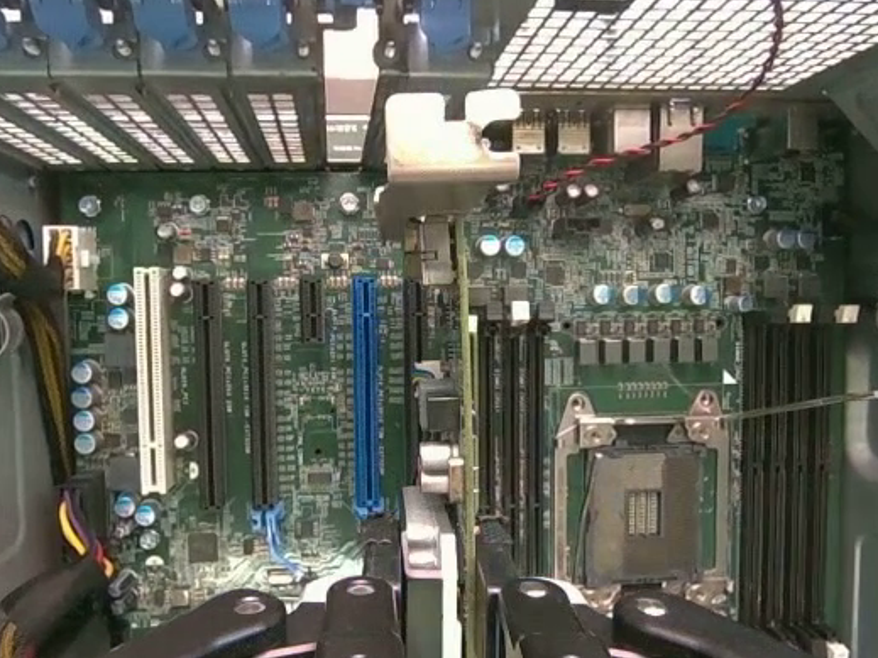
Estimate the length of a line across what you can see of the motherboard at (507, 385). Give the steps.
Actual size ~ 27.3 cm
Endpoints: (71, 397), (744, 380)
Size in pixels = sqrt((744 - 71)**2 + (397 - 380)**2) = 673 px
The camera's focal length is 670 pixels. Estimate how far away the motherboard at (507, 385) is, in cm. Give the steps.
Depth = focal length * actual size / size in pixels = 670 * 27.3 / 673 = 27.2 cm
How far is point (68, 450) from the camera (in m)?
0.26
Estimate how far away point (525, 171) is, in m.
0.27
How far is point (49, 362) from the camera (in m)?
0.24
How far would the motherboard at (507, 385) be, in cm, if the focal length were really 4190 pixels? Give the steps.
Depth = focal length * actual size / size in pixels = 4190 * 27.3 / 673 = 170.0 cm
